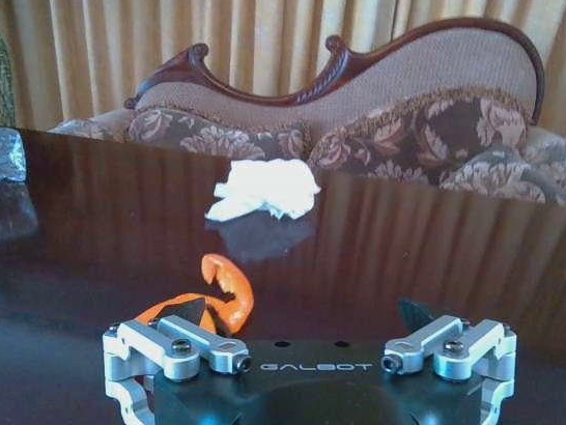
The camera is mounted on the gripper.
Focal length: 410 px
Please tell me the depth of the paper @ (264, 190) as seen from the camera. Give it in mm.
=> 405 millimeters or so.
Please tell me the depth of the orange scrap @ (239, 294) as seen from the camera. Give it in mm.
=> 280 millimeters or so.
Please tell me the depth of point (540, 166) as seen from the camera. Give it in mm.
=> 1192 millimeters or so.
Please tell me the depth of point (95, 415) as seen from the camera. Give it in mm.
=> 204 millimeters or so.
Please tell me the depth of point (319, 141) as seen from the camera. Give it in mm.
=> 1500 millimeters or so.
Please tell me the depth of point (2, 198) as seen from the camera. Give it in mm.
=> 404 millimeters or so.
